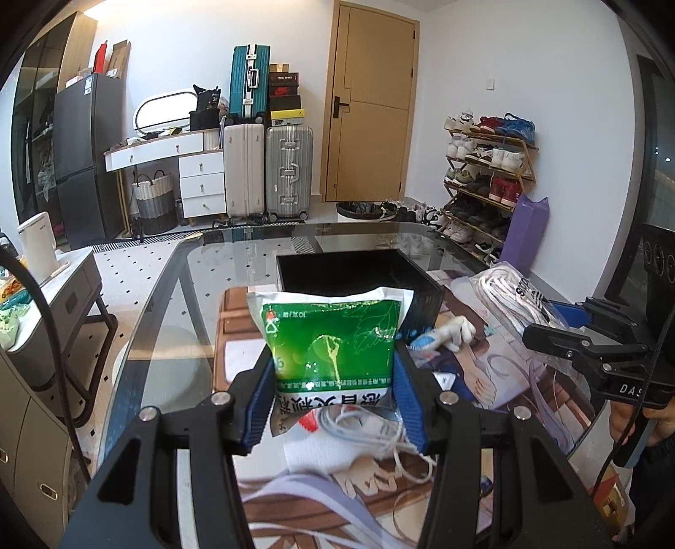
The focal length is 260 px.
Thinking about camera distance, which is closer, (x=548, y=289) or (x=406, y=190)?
(x=548, y=289)

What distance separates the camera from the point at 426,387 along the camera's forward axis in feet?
0.272

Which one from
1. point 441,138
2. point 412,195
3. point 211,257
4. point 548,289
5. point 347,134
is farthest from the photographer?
point 412,195

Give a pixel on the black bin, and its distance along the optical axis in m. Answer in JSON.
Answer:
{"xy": [359, 270], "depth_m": 0.350}

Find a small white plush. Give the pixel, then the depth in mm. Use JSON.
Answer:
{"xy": [456, 332], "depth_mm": 289}

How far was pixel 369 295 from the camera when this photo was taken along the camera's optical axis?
4.61 inches

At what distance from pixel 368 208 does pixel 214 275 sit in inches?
46.40

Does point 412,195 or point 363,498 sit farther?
point 412,195

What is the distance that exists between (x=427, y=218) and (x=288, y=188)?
1167 millimetres

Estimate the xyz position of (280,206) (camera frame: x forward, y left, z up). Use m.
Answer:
(1.875, 0.420, 0.563)

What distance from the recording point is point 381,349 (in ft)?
0.359

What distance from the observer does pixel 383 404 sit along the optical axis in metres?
0.109

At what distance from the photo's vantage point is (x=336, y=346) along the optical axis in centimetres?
10.8

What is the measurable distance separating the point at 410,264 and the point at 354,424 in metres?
0.218

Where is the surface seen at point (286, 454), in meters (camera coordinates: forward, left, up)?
(0.160, 0.037, -0.130)

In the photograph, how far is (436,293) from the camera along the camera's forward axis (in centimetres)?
27.4

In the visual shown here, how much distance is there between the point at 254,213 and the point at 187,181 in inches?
23.20

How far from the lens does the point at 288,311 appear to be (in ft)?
0.363

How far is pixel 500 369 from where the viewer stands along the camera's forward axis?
0.267 metres
